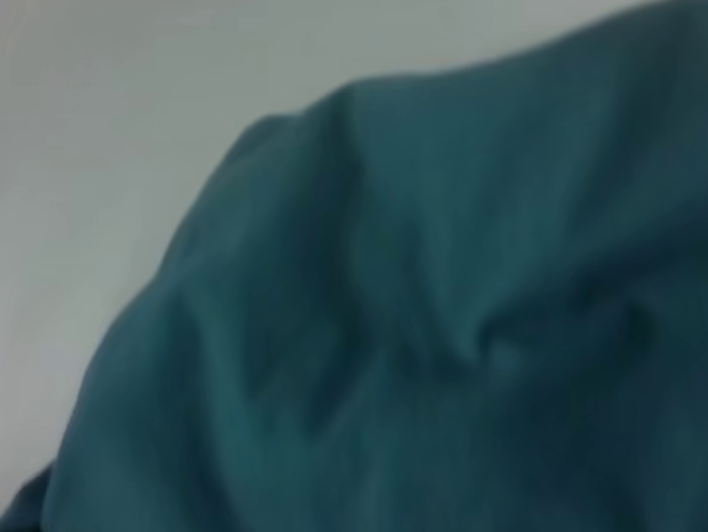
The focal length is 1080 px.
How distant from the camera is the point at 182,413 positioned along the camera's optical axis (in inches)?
12.21

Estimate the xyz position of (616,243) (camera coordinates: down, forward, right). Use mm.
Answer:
(-5, 248, 58)

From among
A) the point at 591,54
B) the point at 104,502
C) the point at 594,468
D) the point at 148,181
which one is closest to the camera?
the point at 594,468

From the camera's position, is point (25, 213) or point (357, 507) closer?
point (357, 507)

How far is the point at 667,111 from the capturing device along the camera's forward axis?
25.6 centimetres

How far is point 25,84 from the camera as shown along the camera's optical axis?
0.736 m

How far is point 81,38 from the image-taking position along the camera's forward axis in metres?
0.700

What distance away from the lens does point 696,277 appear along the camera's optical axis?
0.242 m

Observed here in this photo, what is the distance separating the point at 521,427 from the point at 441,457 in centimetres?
2.0

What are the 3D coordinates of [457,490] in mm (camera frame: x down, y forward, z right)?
(50, 244, 23)

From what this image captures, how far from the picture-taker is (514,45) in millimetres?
386

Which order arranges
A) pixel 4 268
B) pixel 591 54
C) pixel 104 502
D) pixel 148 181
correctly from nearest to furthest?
pixel 591 54 < pixel 104 502 < pixel 148 181 < pixel 4 268

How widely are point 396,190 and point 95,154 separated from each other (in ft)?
1.107

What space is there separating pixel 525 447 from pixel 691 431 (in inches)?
1.36

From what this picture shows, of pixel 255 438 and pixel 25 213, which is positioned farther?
pixel 25 213

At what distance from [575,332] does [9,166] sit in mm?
528

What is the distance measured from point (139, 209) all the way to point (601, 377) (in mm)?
337

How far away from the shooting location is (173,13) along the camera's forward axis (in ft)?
1.998

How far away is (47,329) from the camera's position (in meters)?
0.553

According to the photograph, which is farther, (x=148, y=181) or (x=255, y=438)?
(x=148, y=181)

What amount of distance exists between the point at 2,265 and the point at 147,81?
14.4cm

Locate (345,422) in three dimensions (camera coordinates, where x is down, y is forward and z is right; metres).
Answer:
(0.039, 0.273, -0.002)

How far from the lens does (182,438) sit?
1.005ft
